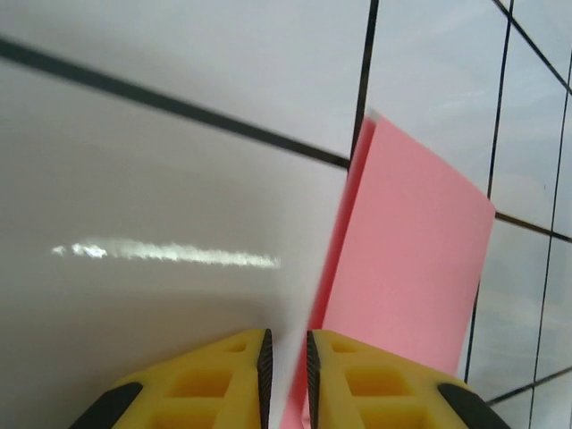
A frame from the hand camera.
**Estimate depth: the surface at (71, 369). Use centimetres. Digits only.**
6.9

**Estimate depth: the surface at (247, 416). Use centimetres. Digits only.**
5.6

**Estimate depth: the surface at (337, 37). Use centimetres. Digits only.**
10.7

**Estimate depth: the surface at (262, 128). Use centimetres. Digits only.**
9.2

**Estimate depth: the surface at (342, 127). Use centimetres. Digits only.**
11.0

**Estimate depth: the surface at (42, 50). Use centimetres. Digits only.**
6.3

